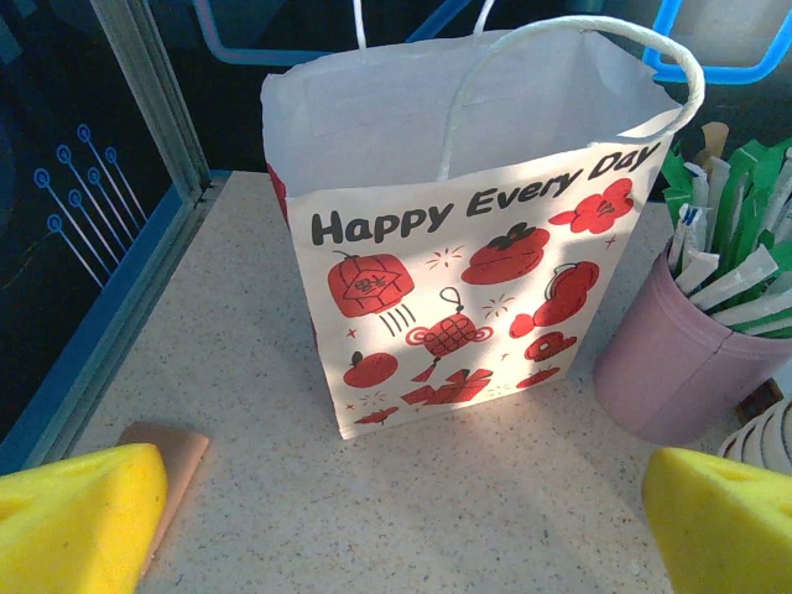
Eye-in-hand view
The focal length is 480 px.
fingertip-to-gift bag at (458, 248) lateral offset:
Right: 29 millimeters.
distance from camera to the gift bag at (458, 248):
258 millimeters.
